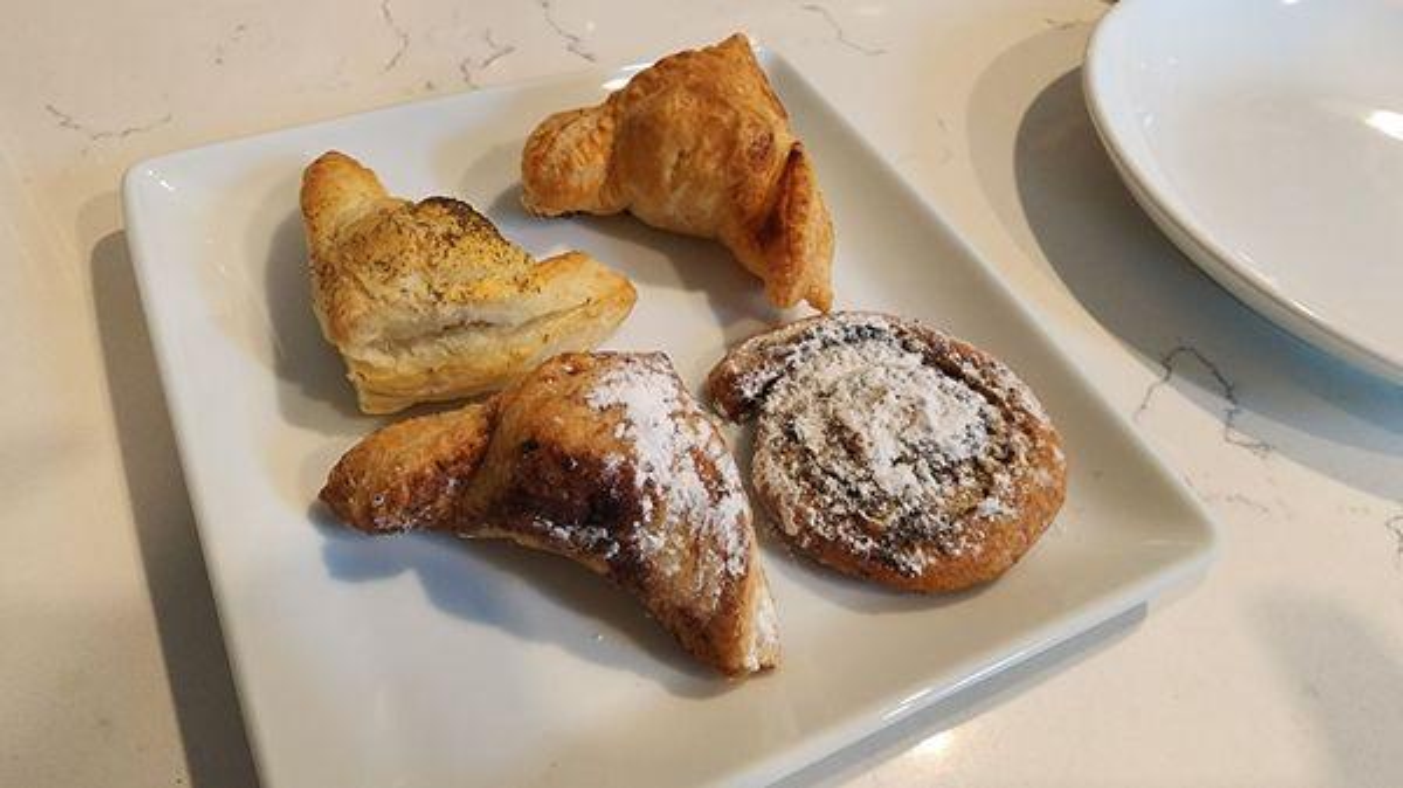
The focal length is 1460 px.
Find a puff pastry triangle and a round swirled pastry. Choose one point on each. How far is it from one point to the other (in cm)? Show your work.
Puff pastry triangle: pixel (440, 293), depth: about 39.9 cm
Round swirled pastry: pixel (894, 450), depth: about 39.9 cm
Difference in the image plane: about 13.1 cm
Depth difference = 39.9 - 39.9 = 0.0 cm
Distance = sqrt(difference in the image plane^2 + depth difference^2) = sqrt(13.1^2 + 0.0^2) = 13.1 cm
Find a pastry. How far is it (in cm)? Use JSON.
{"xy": [588, 494], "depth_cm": 35.8}
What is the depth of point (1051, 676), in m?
0.388
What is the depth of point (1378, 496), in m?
0.441
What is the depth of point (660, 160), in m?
0.457
